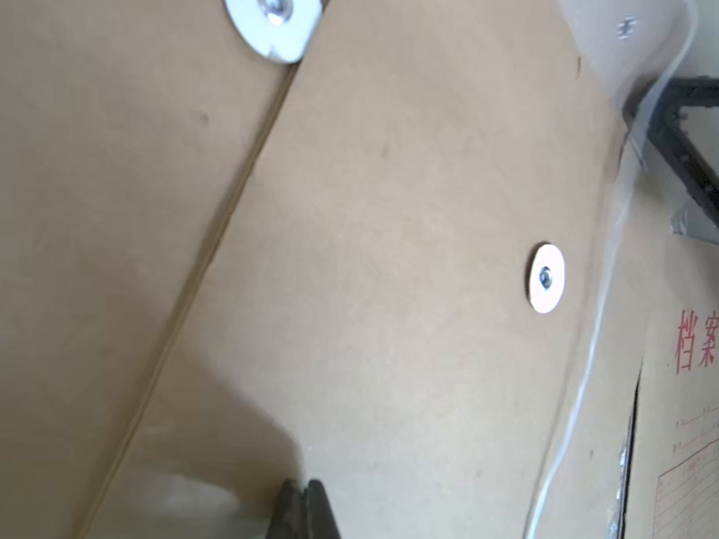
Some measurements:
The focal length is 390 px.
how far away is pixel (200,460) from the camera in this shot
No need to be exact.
Maybe 8 centimeters.
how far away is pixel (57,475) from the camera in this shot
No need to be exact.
Maybe 6 centimeters.
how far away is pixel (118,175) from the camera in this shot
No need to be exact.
Maybe 7 centimeters.
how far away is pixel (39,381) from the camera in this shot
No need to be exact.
Maybe 6 centimeters.
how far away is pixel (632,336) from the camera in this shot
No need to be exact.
Maybe 23 centimeters.
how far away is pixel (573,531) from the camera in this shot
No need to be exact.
Maybe 19 centimeters.
